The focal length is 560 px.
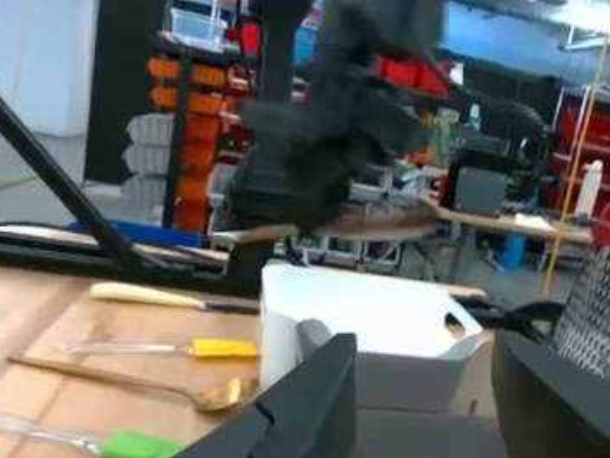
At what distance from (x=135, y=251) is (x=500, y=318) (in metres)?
0.477

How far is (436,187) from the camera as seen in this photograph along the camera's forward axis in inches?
97.20

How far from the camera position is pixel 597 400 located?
0.231 feet

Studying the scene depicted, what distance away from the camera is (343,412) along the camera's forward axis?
0.083 metres

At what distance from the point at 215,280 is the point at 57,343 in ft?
0.704

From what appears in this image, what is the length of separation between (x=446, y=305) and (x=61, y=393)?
1.172 ft

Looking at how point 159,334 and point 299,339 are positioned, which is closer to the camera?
point 299,339

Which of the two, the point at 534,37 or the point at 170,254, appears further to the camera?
the point at 534,37

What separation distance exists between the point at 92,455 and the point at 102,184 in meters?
3.556

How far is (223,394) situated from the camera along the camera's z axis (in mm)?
470

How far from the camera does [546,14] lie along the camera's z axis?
449.7 centimetres

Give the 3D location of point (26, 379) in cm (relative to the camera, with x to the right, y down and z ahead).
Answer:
(-21.5, 11.8, 45.6)

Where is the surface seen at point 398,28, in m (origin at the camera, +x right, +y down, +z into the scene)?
(0.065, -0.138, 0.389)

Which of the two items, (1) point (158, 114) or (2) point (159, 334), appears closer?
(2) point (159, 334)

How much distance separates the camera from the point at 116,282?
0.688 meters

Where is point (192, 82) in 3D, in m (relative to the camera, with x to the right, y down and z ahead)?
(-0.490, -0.651, 2.606)

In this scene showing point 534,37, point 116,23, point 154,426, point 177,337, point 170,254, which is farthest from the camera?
point 534,37

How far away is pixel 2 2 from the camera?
453.6 cm

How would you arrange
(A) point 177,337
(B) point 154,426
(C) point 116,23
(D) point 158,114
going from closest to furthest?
1. (B) point 154,426
2. (A) point 177,337
3. (D) point 158,114
4. (C) point 116,23

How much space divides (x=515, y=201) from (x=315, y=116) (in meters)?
2.447

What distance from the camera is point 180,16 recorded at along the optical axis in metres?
3.018

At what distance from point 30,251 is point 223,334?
10.58 inches

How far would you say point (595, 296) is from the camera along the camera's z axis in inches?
15.42
